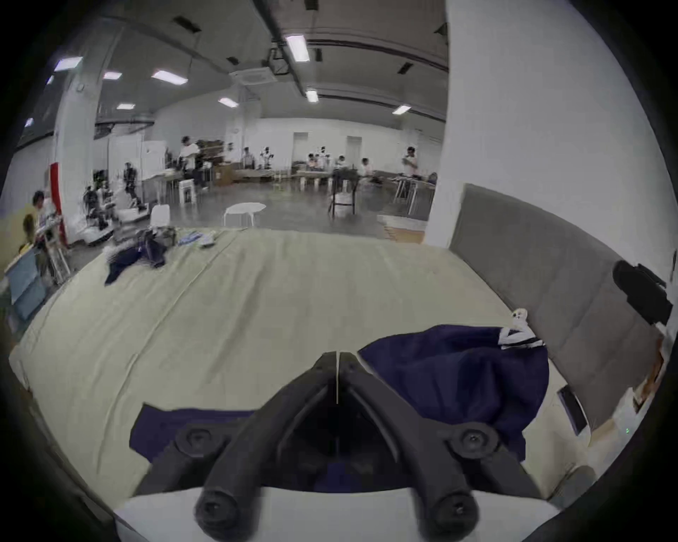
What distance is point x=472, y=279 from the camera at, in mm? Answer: 688 mm
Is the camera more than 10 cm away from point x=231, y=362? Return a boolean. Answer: true
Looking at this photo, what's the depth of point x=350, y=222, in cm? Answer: 261.9 cm
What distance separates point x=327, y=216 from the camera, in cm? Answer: 275.6 cm
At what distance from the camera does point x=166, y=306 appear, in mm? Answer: 375 mm
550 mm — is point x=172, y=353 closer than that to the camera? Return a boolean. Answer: true
